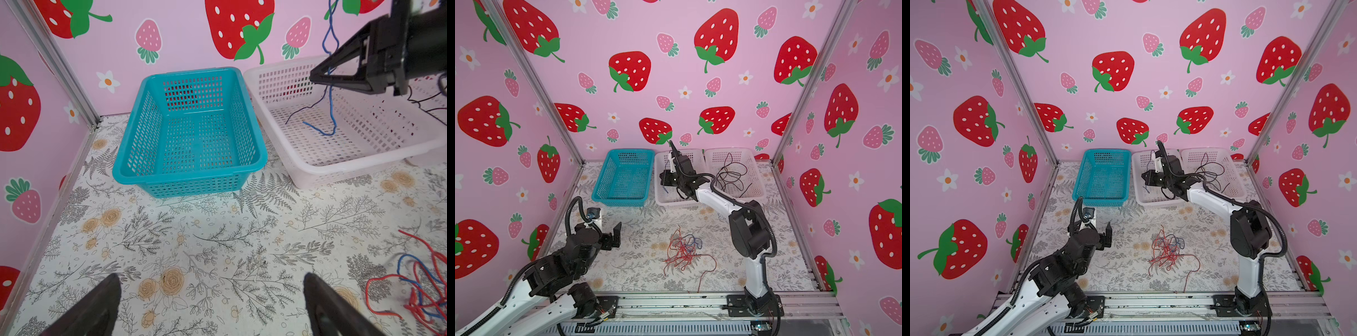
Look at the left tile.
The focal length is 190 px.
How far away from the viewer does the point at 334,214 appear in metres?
0.362

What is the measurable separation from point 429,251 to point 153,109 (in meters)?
0.617

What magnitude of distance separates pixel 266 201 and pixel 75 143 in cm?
56.3

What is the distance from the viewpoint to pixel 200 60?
0.556m

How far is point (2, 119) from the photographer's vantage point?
345 millimetres

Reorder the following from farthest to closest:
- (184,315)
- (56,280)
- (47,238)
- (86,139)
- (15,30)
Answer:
(86,139) → (15,30) → (47,238) → (56,280) → (184,315)

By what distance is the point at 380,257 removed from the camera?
31.4 cm

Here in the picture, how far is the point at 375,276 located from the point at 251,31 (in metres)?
0.572

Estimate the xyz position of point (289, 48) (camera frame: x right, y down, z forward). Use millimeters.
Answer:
(190, -319, 569)

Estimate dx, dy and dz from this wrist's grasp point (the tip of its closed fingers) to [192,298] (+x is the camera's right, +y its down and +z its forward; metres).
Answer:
(-0.043, 0.134, 0.188)

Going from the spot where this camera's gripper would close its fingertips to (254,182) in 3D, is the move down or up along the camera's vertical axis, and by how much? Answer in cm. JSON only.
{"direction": "up", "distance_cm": 2.4}

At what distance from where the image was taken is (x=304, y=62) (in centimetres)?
53.0

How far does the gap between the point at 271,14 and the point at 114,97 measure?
1.635 feet

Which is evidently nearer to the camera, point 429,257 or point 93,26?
point 429,257

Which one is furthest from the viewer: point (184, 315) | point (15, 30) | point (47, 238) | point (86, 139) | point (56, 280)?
point (86, 139)

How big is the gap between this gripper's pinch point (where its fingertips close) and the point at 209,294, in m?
0.231

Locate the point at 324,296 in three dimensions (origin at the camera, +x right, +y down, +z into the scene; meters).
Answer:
(0.041, 0.049, 0.076)

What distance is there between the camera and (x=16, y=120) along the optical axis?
371 millimetres

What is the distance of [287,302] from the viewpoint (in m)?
0.276

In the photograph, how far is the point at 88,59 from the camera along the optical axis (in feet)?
1.667

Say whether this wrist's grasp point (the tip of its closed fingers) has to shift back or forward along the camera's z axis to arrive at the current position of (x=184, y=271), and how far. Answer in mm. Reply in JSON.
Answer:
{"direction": "forward", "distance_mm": 212}

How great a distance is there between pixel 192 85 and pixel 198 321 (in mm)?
508

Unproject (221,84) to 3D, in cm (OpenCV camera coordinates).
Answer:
(-0.8, -22.0, 54.1)

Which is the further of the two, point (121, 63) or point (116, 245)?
point (121, 63)

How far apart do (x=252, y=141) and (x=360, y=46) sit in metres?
0.185

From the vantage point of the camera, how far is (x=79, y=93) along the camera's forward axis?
1.773ft

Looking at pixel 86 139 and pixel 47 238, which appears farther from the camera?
pixel 86 139
